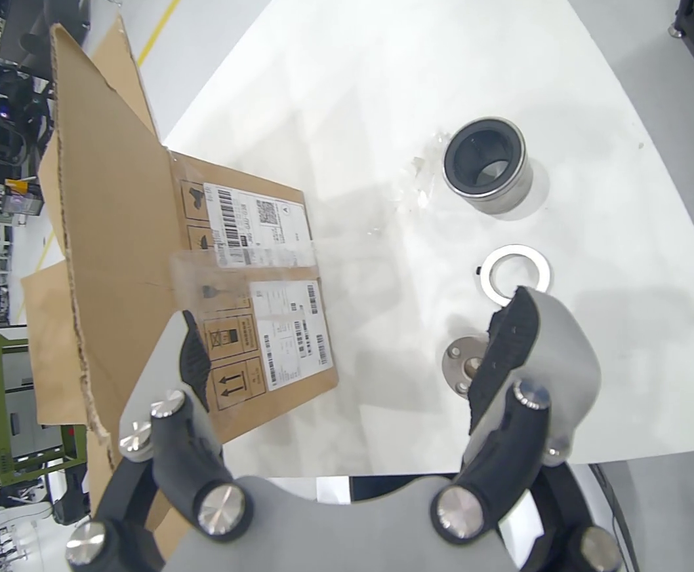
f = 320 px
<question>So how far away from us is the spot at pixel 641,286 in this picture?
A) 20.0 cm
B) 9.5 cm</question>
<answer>A)</answer>
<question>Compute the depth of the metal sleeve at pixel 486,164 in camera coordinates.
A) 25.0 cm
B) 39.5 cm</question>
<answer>A)</answer>
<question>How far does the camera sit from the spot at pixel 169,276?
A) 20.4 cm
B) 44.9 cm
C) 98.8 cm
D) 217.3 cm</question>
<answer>A)</answer>
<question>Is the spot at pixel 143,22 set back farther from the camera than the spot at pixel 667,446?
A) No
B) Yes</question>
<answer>B)</answer>
